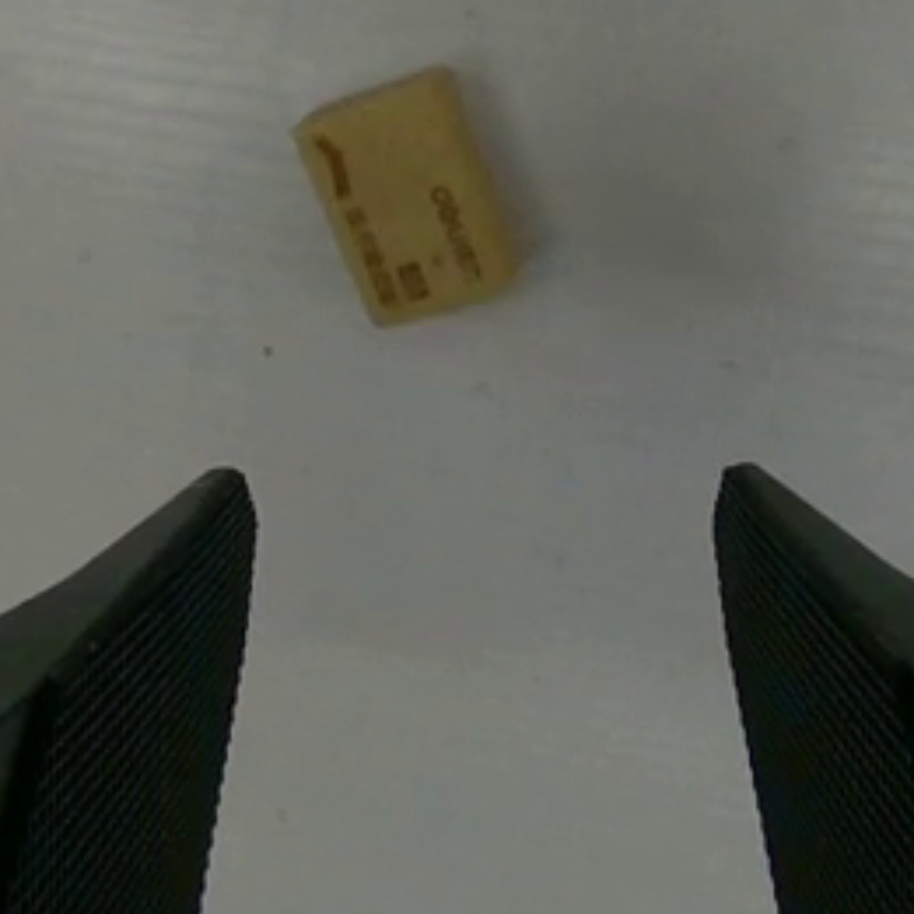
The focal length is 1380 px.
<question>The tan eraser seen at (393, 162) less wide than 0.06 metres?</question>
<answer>yep</answer>
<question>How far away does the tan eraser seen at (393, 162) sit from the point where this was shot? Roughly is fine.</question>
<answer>Maybe 8 inches.</answer>
